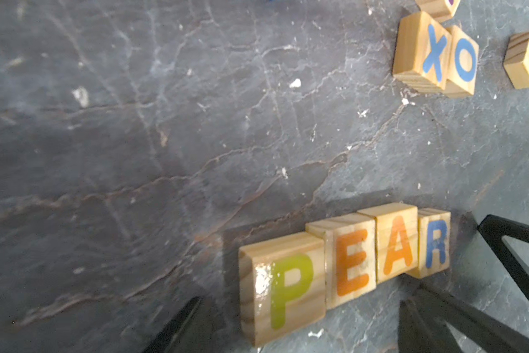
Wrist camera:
how far do the fingers have to go forward to get to the plus-sign block at (525, 55) -> 0.158 m
How much should the hand move up or down, in its own frame, to line up with the plus-sign block at (525, 55)? -> up 0.056 m
How far must I translate sideways so my jaws align with the plus-sign block at (525, 55)? -> right 0.169 m
